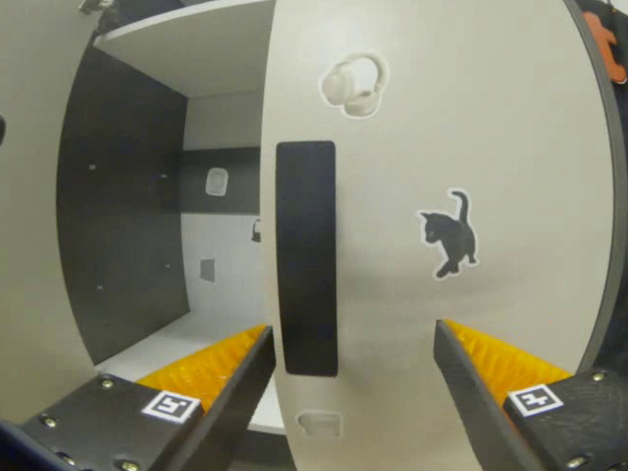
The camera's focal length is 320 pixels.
### For the log: distance between the surface at column 490, row 56 and the surface at column 418, row 62? Reply in plain English.
A straight line from the surface at column 490, row 56 to the surface at column 418, row 62 would be 5.3cm long.

### Where in the image can you see a black handle?
column 306, row 260

### The dark side panel at column 117, row 211 is how far from the camera? Reply in plain English.
From the viewpoint of this photo, the dark side panel at column 117, row 211 is 33.9cm away.

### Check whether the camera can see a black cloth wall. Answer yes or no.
no

### Does the surface at column 426, row 102 lie beyond 7cm of the camera? Answer yes or no.
yes

